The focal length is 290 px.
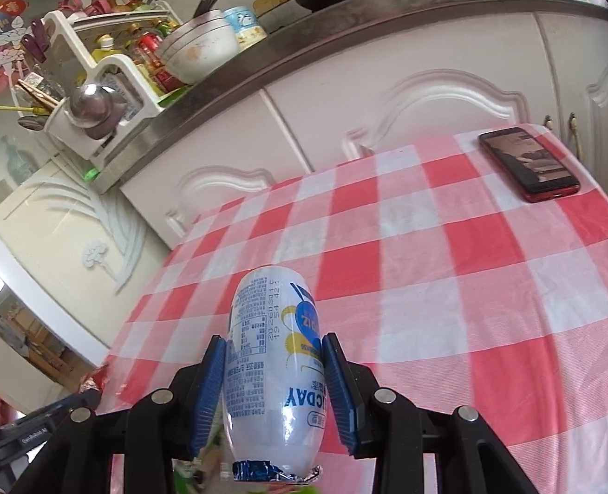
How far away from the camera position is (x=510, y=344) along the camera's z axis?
12.3cm

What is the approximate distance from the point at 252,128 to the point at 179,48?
178 mm

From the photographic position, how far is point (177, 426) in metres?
0.059

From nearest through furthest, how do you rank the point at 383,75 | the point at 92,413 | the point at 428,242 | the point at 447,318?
the point at 92,413, the point at 447,318, the point at 428,242, the point at 383,75

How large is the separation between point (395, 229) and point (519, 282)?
0.390 feet

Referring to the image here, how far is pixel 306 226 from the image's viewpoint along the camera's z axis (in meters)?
0.312

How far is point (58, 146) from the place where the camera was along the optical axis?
1.505 ft

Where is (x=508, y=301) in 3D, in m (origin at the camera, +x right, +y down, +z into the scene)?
(0.129, 0.030, 0.141)

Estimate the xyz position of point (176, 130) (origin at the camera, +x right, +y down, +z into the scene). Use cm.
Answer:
(-20.1, -19.4, 40.1)

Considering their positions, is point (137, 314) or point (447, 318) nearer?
point (447, 318)

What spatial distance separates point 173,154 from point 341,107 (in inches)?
11.76

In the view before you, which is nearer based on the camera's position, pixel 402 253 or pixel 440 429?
pixel 440 429

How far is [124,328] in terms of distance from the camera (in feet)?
1.145

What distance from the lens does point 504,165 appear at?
0.218 m

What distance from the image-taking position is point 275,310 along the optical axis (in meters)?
0.108

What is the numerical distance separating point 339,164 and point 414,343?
0.294 meters

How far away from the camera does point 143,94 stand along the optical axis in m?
0.367

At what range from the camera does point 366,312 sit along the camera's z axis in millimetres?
192

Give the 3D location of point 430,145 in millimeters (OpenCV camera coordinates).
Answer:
(162, -131, 321)

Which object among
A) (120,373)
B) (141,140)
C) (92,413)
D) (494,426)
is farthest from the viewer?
(141,140)

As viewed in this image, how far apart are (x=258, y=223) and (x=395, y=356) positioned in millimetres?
269

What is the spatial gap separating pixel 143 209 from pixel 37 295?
12.05 inches

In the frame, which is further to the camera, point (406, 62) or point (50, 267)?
point (50, 267)
